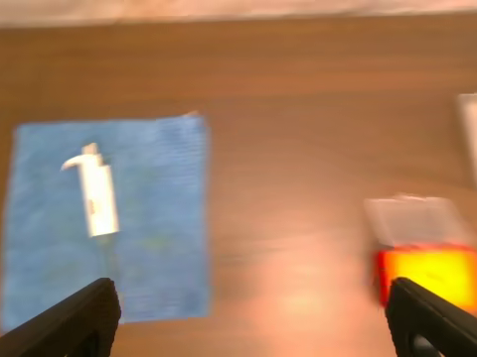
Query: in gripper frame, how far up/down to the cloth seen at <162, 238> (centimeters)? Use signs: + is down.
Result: 22.7
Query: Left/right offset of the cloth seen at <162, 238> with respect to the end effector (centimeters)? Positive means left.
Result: 14.6
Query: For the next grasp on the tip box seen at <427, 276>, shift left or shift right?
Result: right
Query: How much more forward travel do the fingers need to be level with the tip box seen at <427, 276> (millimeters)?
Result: 280
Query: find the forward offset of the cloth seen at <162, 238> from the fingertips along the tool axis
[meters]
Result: 0.319
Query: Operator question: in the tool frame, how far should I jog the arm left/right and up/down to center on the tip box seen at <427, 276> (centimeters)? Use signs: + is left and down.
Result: [-23.6, 24.3]
